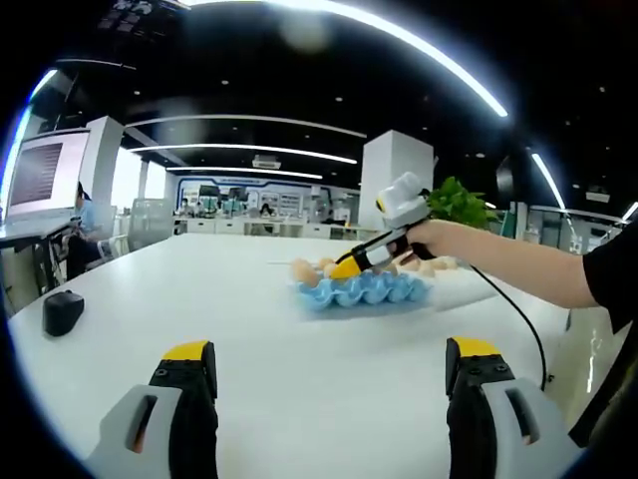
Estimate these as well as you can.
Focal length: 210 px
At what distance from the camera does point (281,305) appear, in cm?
30.8 centimeters
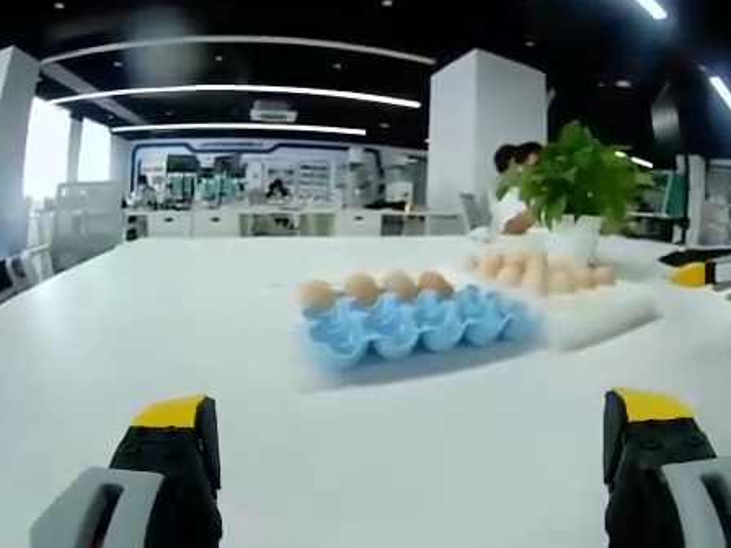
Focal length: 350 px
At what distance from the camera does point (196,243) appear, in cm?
92.1 centimeters
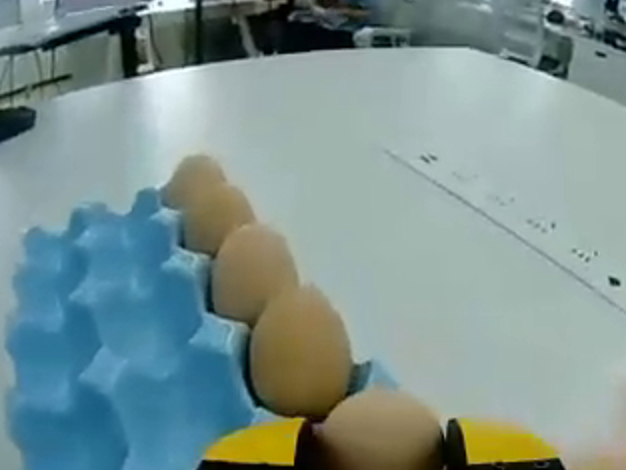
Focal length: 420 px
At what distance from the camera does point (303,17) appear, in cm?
206.8 centimeters
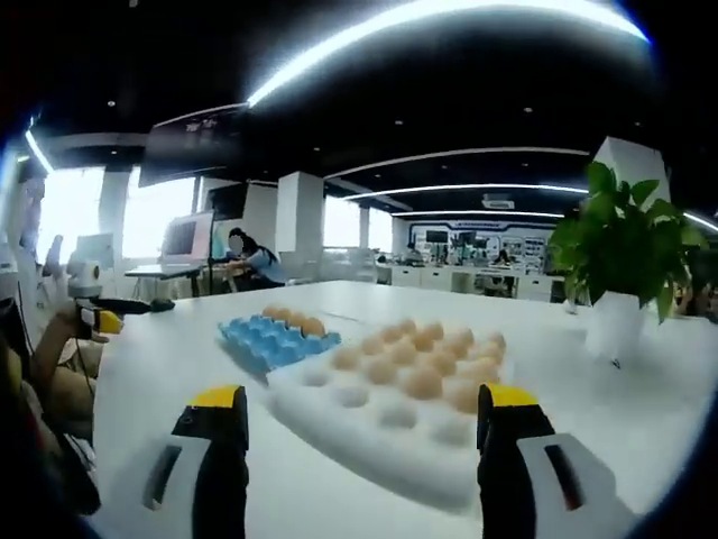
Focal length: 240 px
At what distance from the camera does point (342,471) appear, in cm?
13.5 centimeters
